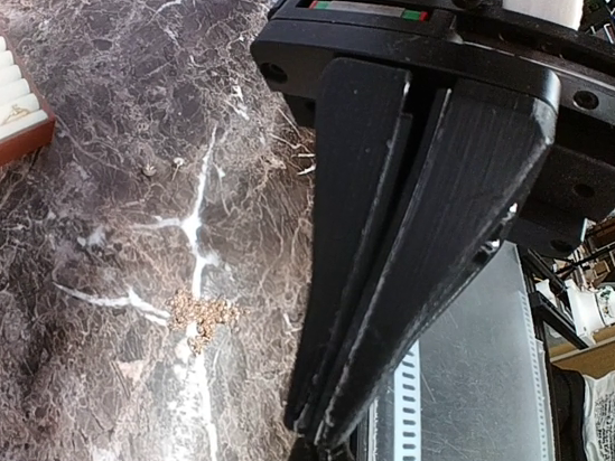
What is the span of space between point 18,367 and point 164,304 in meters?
0.094

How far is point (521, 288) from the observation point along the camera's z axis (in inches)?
24.64

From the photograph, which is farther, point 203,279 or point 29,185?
point 203,279

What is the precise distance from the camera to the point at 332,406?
0.071 meters

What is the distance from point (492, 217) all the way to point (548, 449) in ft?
2.126

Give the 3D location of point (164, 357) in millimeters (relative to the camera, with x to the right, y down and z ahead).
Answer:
(-82, 72, 200)

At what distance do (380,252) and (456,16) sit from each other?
5.9cm

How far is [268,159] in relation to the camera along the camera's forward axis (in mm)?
332

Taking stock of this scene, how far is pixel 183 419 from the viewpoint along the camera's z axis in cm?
19.0

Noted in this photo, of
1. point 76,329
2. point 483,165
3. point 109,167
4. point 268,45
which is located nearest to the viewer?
point 483,165

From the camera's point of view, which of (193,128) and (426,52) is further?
(193,128)

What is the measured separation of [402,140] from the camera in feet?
0.230

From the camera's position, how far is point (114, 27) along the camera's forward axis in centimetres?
27.9

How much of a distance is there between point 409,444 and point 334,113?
1.008 ft

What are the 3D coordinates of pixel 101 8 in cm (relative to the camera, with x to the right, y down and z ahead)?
(-18.8, -20.5, 27.8)

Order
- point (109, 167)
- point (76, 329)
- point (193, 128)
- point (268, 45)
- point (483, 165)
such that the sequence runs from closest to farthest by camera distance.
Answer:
point (483, 165) → point (268, 45) → point (76, 329) → point (109, 167) → point (193, 128)

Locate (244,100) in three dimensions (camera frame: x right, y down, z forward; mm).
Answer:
(-59, -124, 348)

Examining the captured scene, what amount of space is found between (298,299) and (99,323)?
0.147 metres

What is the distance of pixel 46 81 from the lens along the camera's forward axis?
0.218 metres

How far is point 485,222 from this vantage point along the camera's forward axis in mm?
62

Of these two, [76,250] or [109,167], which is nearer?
[76,250]

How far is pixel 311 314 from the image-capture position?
0.242 feet

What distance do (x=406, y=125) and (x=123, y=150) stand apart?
22.6 centimetres
